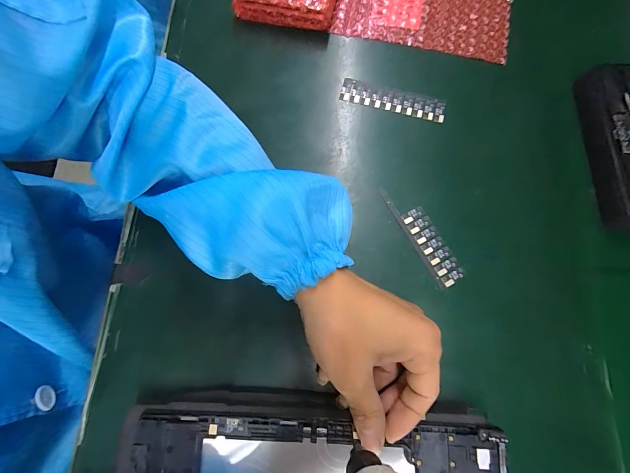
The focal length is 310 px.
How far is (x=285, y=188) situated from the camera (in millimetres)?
175

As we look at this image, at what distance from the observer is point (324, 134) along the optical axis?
282 millimetres

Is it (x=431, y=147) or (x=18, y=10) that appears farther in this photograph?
(x=431, y=147)

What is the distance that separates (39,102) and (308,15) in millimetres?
237

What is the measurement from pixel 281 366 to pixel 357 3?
0.36m

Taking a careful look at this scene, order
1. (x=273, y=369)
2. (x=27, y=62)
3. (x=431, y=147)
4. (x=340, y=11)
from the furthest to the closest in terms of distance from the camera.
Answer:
(x=340, y=11) → (x=431, y=147) → (x=273, y=369) → (x=27, y=62)

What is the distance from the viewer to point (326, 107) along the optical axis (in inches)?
11.36

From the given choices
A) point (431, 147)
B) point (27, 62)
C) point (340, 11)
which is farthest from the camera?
point (340, 11)

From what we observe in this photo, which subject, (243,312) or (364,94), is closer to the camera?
(243,312)

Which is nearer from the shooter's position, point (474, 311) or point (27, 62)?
point (27, 62)

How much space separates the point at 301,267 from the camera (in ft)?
0.57

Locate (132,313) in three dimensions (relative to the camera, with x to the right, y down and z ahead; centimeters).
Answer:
(-14.8, 6.2, 24.7)

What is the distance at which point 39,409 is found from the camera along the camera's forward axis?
24.1 centimetres

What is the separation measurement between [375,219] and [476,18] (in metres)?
0.25

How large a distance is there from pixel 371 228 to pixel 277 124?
0.13m

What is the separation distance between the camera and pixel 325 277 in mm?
177

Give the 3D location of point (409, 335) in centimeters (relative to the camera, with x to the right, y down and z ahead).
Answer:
(5.4, 5.7, 17.5)

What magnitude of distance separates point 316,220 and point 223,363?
0.15 meters

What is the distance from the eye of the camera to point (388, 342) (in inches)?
6.87

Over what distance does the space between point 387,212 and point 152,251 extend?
202mm

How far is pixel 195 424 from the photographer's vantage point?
0.20 m

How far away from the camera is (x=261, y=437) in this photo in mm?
201

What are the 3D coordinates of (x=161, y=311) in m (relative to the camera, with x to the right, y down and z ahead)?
(-0.126, 0.062, 0.250)
